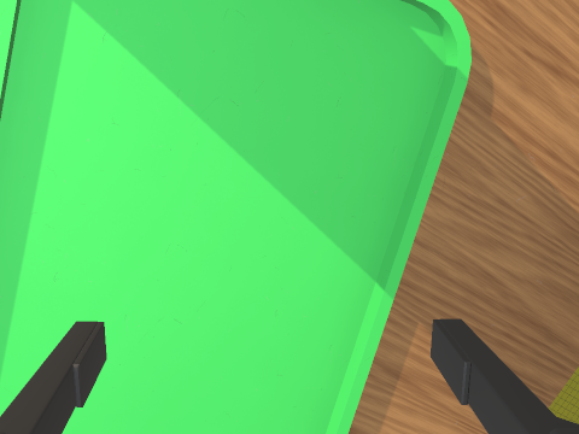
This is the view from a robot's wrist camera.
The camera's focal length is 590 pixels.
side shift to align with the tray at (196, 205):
2.5 cm to the left
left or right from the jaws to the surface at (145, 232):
Left
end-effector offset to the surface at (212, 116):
1.8 cm to the left, 4.9 cm up, 8.6 cm forward
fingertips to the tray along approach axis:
8.6 cm
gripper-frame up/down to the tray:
1.5 cm up
